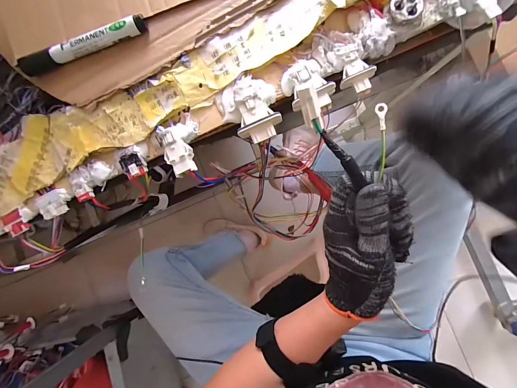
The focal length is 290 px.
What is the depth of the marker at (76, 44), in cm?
28.3
